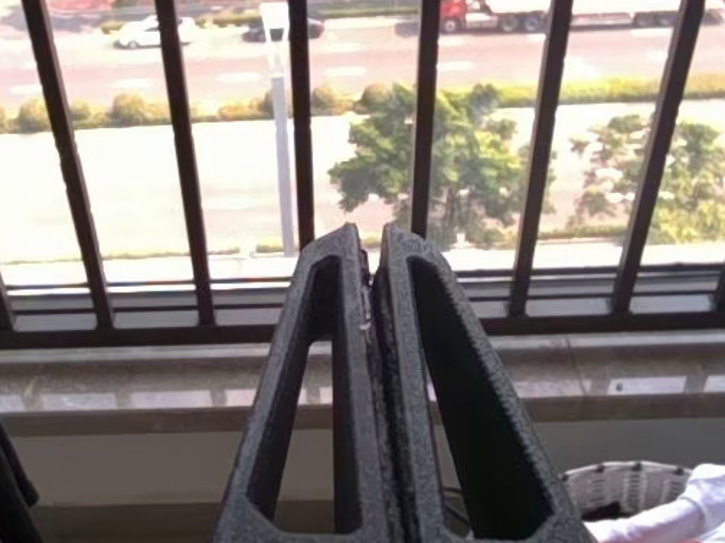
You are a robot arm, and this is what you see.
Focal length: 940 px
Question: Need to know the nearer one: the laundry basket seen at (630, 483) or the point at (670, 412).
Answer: The nearer to the camera, of the laundry basket seen at (630, 483) and the point at (670, 412), is the laundry basket seen at (630, 483).

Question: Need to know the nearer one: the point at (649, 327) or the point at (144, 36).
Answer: The nearer to the camera, of the point at (649, 327) and the point at (144, 36), is the point at (144, 36).

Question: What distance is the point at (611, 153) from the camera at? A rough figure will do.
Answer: The point at (611, 153) lies at roughly 1063mm from the camera.

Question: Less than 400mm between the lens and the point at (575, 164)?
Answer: No.

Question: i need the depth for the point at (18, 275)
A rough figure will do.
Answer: The point at (18, 275) has a depth from the camera of 1127mm.

